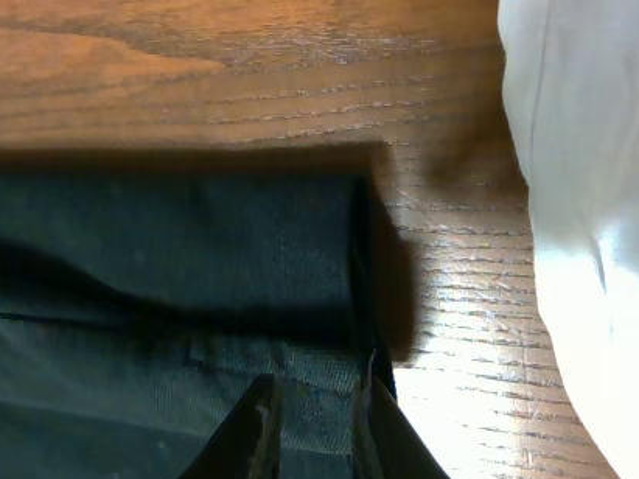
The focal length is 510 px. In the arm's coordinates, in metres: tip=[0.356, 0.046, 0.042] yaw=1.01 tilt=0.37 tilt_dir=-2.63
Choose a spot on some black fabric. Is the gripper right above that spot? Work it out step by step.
Black fabric: at (64, 310)
Spot straight below the gripper: (375, 311)
Gap right in the picture ≈ -0.110 m
Gap up in the picture ≈ -0.015 m
Picture right, in the arm's axes = (cos(yaw), sin(yaw)) = (cos(1.01), sin(1.01)) = (0.532, 0.847)
Picture up, in the arm's axes = (-sin(yaw), cos(yaw)) = (-0.847, 0.532)
Move = gap right × picture right + gap up × picture up = -0.110 × (0.532, 0.847) + (-0.015) × (-0.847, 0.532) = (-0.046, -0.101) m
New position = tip + move = (0.356, 0.046) + (-0.046, -0.101) = (0.310, -0.055) m
Distance to move = √((-0.046)² + (-0.101)²) = 0.111 m
Lined up (within 0.02 m)? 0.111 ≥ 0.02, so no
